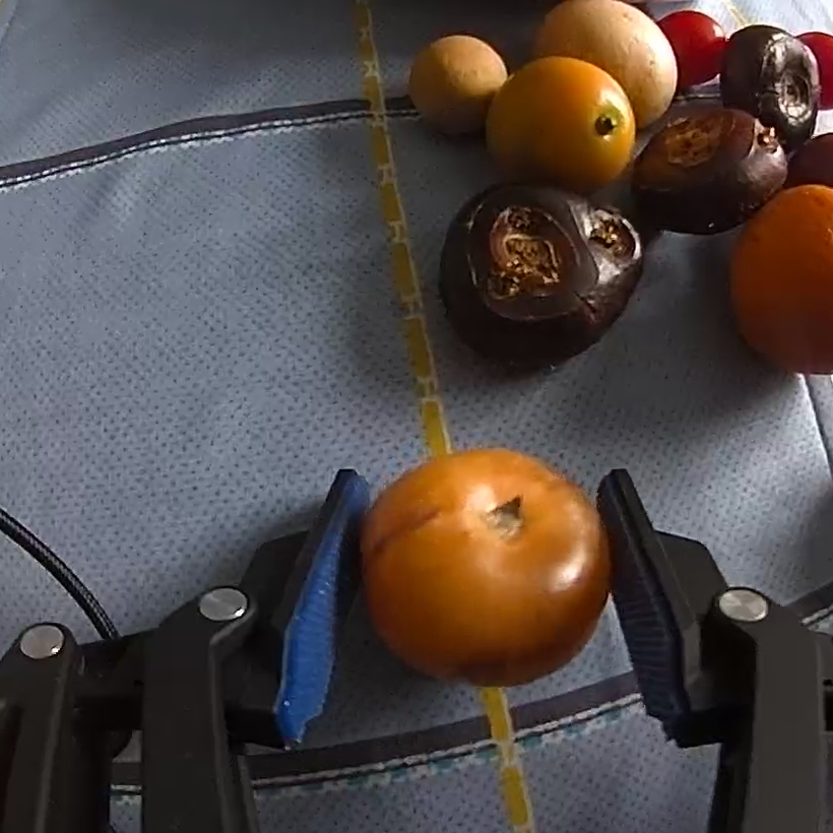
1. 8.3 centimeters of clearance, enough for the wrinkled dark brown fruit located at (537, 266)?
Yes.
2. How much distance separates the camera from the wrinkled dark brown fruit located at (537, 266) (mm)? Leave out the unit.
133
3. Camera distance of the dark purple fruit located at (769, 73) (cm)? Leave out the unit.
16.8
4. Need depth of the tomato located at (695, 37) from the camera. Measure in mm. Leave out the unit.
179
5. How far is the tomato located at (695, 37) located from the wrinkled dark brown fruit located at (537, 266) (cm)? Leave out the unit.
11.1
